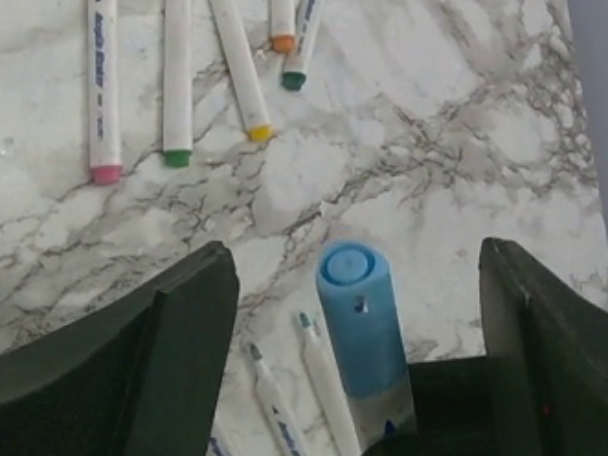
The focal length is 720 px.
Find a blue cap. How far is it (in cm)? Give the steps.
Position in the image: (353, 280)
Edges: (328, 324), (395, 311)
Apparent size = √((395 - 328)² + (324 - 311)²) = 68 px
True size ≈ 1.2 cm
Distance = focal length · true size / apparent size = 720 · 1.2 / 68 = 12.7 cm
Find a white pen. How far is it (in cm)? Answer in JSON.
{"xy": [283, 427], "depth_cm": 35.4}
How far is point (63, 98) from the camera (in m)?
0.295
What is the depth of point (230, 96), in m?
0.364
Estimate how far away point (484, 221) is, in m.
0.533
